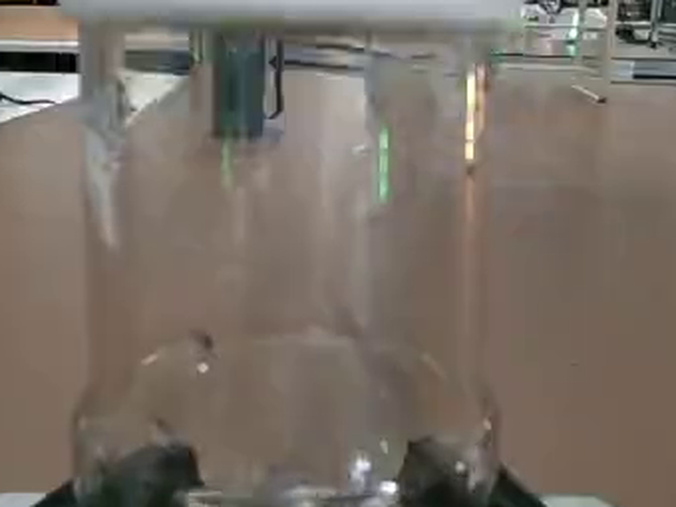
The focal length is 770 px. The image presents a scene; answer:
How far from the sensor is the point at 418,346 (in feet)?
0.318

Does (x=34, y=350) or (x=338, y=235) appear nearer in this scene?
(x=338, y=235)

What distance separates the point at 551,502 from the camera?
11.6 cm

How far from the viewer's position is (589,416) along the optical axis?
0.258 metres

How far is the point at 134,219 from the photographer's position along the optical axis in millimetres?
90

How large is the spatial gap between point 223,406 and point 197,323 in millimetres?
10

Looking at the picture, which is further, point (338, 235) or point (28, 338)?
point (28, 338)

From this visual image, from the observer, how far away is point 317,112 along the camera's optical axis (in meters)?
0.085

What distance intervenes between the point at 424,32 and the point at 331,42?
10mm

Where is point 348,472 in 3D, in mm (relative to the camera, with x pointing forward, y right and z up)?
(94, 1, -26)

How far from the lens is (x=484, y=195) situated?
1.750 ft

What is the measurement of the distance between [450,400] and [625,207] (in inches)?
17.65

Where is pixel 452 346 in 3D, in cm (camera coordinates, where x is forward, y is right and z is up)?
(10.4, 1.5, -1.2)

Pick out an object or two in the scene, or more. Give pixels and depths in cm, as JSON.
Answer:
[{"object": "upright bottle", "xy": [283, 372], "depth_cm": 9.1}]

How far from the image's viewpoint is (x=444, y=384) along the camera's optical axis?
101 millimetres

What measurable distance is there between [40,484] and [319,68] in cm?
17.8

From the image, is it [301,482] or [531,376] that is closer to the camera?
[301,482]

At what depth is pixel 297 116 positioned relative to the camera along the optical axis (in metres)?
0.085
